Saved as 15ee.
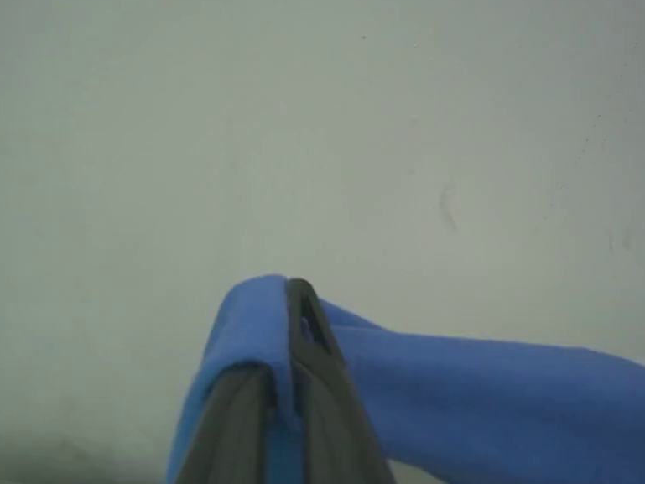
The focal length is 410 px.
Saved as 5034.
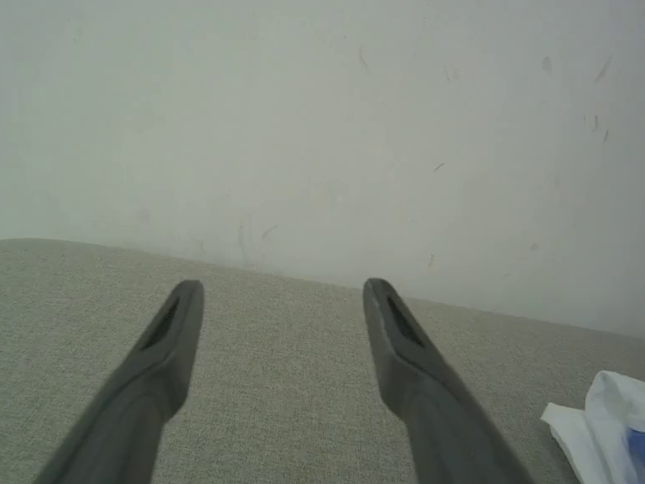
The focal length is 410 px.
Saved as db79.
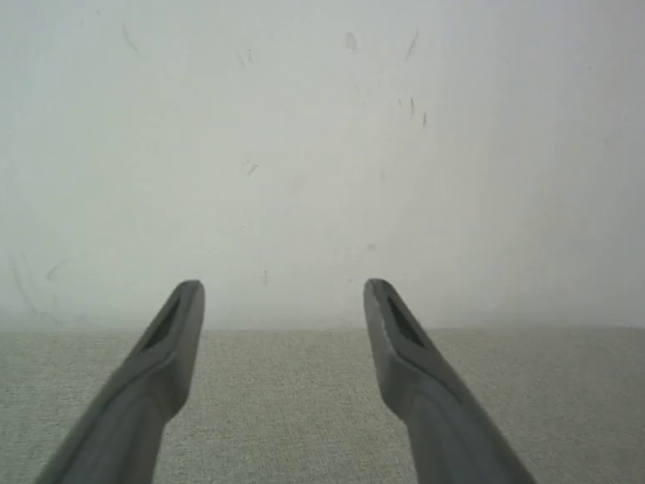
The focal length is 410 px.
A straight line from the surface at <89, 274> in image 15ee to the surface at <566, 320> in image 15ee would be 307 mm long.
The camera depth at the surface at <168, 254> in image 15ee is 263 mm.
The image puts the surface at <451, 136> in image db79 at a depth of 460 mm.
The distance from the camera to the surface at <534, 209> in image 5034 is 526 mm.
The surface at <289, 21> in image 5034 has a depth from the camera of 444 mm.
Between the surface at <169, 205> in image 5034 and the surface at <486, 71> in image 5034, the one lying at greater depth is the surface at <169, 205> in image 5034.
